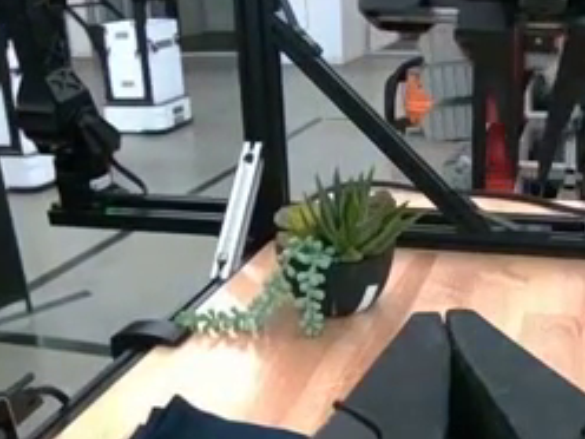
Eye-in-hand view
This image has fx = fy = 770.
### Compared with point column 166, row 88, is point column 345, row 378 closer to the camera? True or false?
True

### Which sits closer to the camera, point column 574, row 53 or point column 93, row 305, in this frame? Reply in plain English.
Between point column 93, row 305 and point column 574, row 53, the nearer to the camera turns out to be point column 574, row 53.

### farther from camera: point column 442, row 284 or point column 463, row 147? Reply in plain English.
From the camera's viewpoint, the farther of point column 442, row 284 and point column 463, row 147 is point column 463, row 147.

